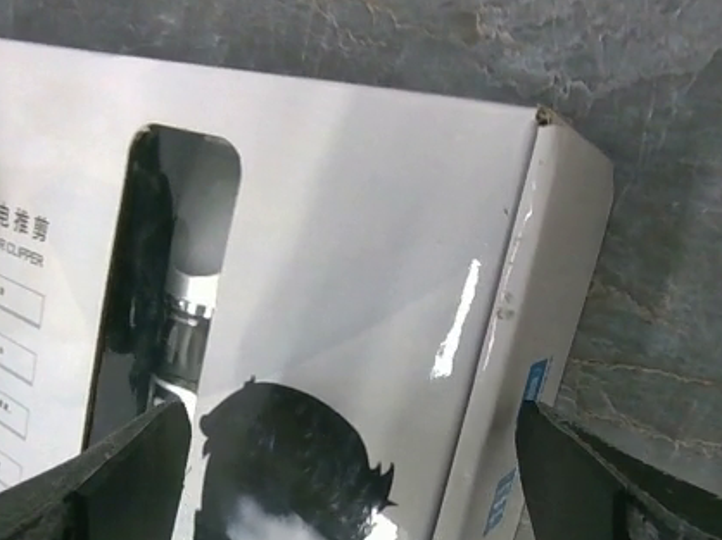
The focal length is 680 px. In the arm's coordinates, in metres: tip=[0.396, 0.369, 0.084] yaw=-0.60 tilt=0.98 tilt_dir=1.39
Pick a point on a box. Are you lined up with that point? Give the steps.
Box: pixel (348, 268)
Going straight down, the gripper lands at: (366, 416)
Error right in the picture ≈ -0.004 m
Error up in the picture ≈ 0.034 m
Picture right, in the arm's axes = (cos(yaw), sin(yaw)) = (cos(-0.60), sin(-0.60)) = (0.825, -0.565)
Picture up, in the arm's axes = (-sin(yaw), cos(yaw)) = (0.565, 0.825)
Move = error right × picture right + error up × picture up = -0.004 × (0.825, -0.565) + 0.034 × (0.565, 0.825) = (0.016, 0.030) m
Goal = tip + move = (0.396, 0.369) + (0.016, 0.030) = (0.412, 0.399) m
Length of the move = √(0.016² + 0.030²) = 0.034 m
Lined up (within 0.02 m)? 0.034 ≥ 0.02, so no
